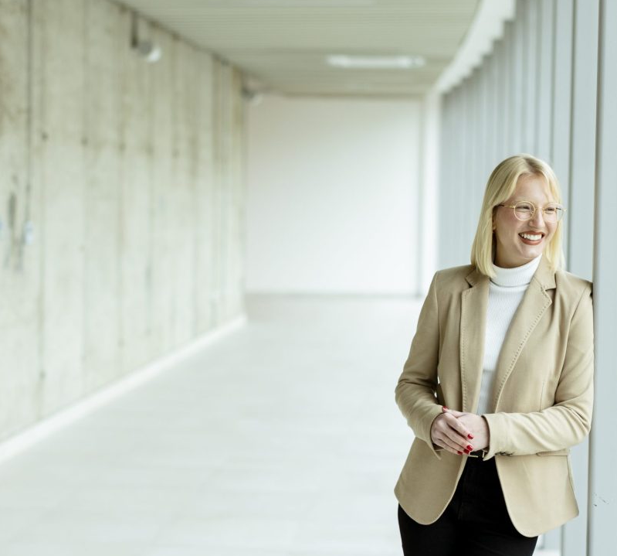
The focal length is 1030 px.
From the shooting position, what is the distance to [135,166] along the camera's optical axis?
1001cm

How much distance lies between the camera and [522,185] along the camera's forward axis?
8.45 ft

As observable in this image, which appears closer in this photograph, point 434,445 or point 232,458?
point 434,445

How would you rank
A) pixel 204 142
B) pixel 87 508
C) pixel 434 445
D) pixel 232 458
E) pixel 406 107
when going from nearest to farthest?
pixel 434 445
pixel 87 508
pixel 232 458
pixel 204 142
pixel 406 107

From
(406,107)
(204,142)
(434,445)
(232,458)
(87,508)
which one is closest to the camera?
(434,445)

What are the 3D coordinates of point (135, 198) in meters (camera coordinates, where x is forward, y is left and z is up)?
(10.04, 1.68, 0.77)

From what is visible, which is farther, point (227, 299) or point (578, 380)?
point (227, 299)

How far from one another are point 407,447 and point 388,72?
28.2 feet

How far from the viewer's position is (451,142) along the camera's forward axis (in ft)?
59.9

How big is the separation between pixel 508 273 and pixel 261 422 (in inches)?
226

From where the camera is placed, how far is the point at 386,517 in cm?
568

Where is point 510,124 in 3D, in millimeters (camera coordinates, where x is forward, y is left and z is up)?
(8945, -1763, 1339)

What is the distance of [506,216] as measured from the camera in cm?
259

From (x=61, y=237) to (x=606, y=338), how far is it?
18.9 ft

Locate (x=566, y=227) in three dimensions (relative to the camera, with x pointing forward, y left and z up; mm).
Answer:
(5058, -1273, 248)

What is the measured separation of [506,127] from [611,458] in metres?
7.97

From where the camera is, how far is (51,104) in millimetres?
7801

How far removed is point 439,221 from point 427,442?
17.6m

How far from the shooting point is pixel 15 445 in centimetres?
702

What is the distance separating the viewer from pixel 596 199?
324 centimetres

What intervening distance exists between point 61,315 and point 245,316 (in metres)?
7.20

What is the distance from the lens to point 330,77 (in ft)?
51.9

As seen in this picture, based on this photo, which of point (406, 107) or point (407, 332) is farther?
point (406, 107)
